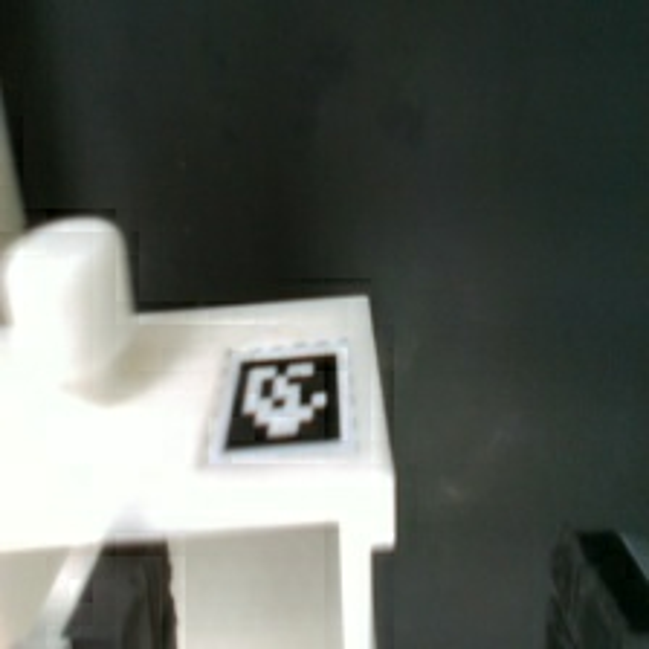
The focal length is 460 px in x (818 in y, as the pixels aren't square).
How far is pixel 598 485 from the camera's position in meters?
0.181

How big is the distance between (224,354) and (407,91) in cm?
8.1

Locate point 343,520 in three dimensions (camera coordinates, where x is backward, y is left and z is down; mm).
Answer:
(-73, -2, 18)

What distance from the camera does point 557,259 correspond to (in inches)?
6.26

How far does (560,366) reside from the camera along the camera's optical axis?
16.9 centimetres

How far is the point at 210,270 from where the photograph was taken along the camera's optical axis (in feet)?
0.520

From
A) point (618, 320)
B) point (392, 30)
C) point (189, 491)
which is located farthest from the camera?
point (618, 320)

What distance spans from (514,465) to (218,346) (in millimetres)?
127

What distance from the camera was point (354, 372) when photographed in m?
0.090

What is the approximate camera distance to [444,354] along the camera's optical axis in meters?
0.167

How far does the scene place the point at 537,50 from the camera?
0.143m

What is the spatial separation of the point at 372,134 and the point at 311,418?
81 mm

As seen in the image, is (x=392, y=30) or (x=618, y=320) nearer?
(x=392, y=30)

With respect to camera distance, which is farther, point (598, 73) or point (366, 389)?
point (598, 73)

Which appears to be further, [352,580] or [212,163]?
[212,163]

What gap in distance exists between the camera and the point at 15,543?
72 millimetres

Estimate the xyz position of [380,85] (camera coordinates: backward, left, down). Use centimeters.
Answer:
(-14.5, -1.6, -4.2)

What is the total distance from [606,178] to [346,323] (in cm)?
10.5

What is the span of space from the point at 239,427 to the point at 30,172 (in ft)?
0.370

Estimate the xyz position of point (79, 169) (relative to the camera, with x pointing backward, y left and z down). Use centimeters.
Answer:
(-15.0, 8.1, -2.7)

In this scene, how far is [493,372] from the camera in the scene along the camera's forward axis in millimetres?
169

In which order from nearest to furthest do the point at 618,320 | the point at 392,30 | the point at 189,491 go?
the point at 189,491 → the point at 392,30 → the point at 618,320

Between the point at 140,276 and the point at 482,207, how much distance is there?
0.118 meters
